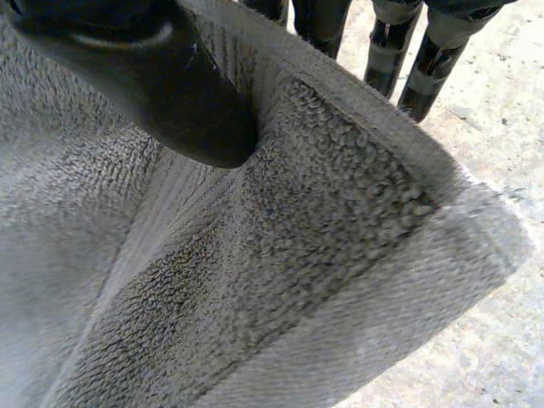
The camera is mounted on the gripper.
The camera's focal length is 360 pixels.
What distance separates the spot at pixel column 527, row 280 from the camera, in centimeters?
58.4 cm
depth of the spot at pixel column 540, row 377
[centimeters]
57.4 cm
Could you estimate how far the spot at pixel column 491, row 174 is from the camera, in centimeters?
60.7 cm
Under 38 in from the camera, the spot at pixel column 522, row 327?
Yes
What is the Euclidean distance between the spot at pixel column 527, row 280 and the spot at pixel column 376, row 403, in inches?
13.4 in
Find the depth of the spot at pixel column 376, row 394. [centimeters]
65.2 cm
